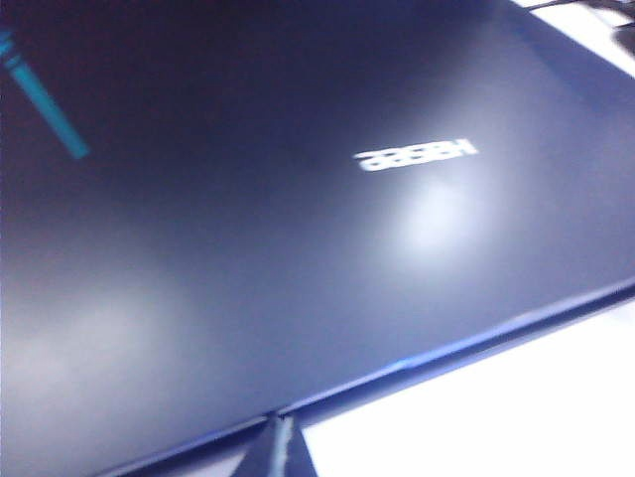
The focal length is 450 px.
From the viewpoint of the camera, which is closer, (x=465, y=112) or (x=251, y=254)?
(x=251, y=254)

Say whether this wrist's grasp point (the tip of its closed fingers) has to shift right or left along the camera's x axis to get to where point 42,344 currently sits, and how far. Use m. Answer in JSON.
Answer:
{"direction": "left", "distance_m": 0.068}

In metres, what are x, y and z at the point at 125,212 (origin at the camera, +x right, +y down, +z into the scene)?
(-0.069, -0.009, 0.155)

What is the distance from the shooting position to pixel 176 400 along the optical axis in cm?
11.7

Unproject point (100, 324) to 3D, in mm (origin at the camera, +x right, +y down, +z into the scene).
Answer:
(-64, 24, 129)

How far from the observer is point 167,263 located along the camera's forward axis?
145 mm

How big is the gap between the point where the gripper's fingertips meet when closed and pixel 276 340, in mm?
38

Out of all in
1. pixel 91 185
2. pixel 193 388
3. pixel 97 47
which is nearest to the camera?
pixel 193 388

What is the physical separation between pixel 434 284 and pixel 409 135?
8.5cm

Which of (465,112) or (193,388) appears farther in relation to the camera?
(465,112)

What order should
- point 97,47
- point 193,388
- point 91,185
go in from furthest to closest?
point 97,47
point 91,185
point 193,388

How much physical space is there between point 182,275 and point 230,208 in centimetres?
3.3

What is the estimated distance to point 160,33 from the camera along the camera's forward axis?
0.775ft

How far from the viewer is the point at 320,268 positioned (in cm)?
15.1

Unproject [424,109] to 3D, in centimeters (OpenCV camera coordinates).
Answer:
(4.9, -6.5, 22.7)

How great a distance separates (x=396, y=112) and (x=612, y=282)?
4.68 inches

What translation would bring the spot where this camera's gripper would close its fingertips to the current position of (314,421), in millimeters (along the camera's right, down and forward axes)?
(6, 15, 36)

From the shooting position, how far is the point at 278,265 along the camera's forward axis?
0.150 metres

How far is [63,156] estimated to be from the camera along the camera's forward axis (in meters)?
0.169

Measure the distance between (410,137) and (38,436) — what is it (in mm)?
175

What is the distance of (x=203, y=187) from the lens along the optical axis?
16.8 centimetres

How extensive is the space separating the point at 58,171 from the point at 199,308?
79mm

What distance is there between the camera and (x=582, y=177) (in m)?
0.211

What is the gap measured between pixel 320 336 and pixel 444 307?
4.3cm

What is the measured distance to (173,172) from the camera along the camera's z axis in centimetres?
17.1

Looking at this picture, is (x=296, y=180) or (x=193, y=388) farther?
(x=296, y=180)
